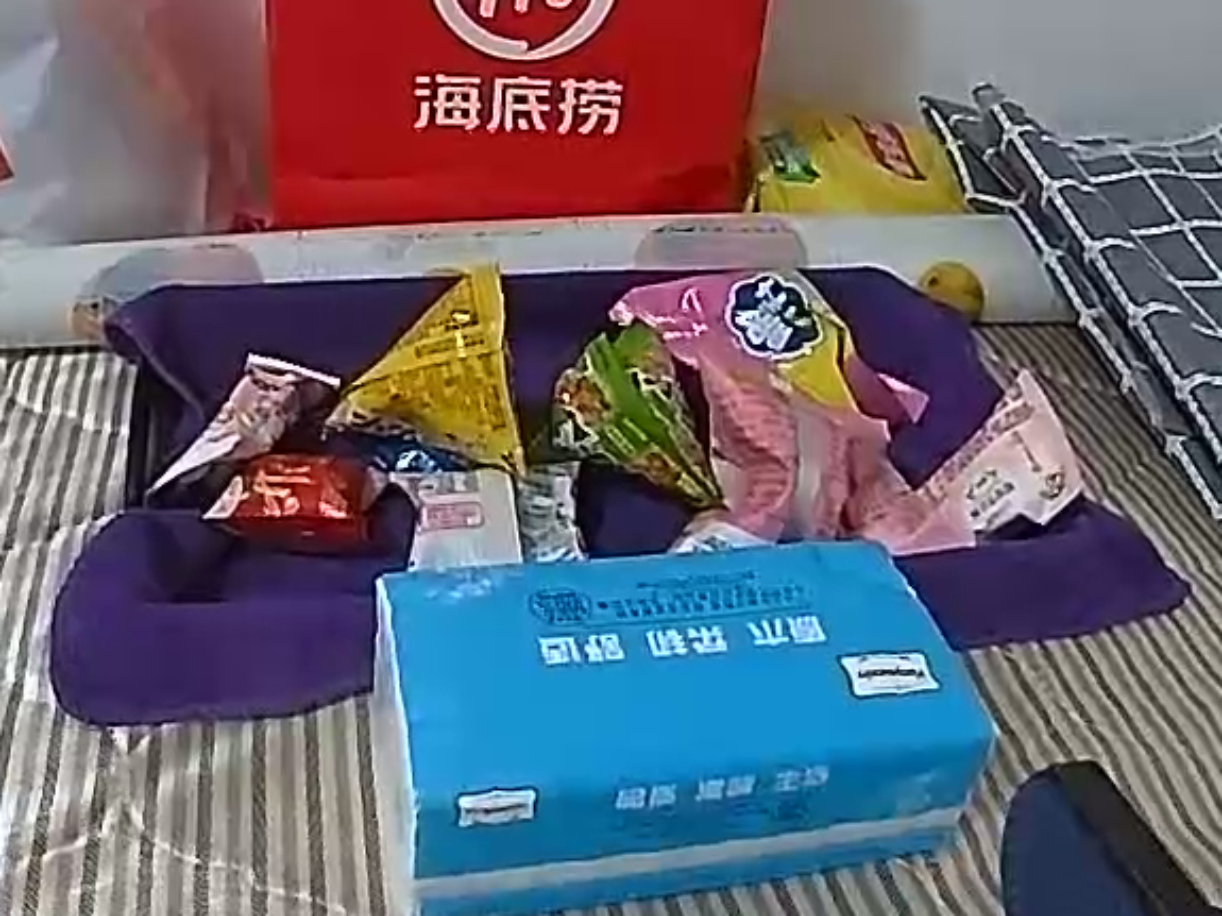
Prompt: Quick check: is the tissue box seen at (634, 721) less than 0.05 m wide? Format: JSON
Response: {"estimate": false}

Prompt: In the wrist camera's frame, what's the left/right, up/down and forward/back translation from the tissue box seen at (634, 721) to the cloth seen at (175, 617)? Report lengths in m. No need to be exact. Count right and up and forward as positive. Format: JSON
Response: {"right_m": -0.13, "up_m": 0.02, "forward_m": 0.05}

